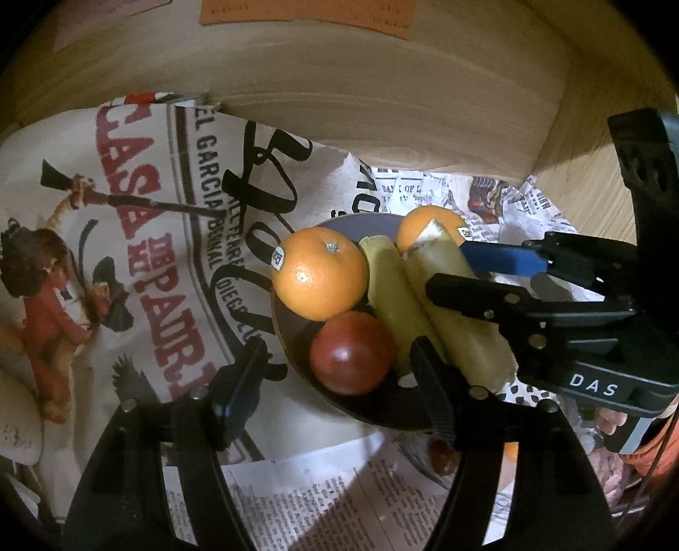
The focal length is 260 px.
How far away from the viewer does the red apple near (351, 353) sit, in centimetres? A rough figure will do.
12 cm, roughly.

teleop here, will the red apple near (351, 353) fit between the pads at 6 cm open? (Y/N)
Y

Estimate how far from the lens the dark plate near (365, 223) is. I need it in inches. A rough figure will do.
It's about 10 in away.

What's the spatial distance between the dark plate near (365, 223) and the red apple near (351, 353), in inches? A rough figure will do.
Roughly 6 in in a straight line.

